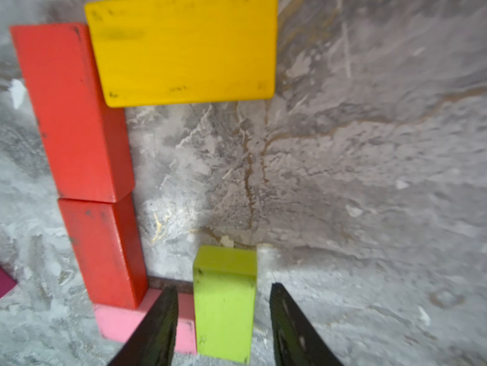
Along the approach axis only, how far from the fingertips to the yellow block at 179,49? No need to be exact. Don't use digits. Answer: Eleven millimetres.
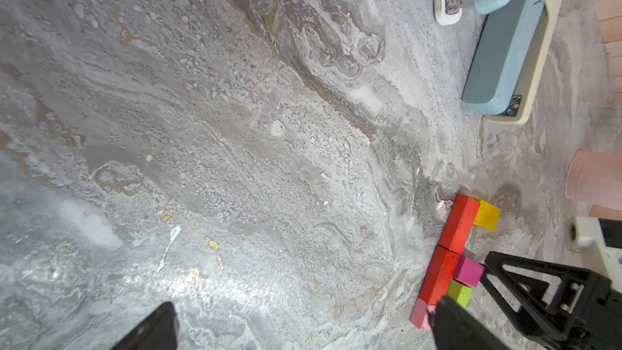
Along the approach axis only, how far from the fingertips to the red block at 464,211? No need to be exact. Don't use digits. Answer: One hundred seventy millimetres.
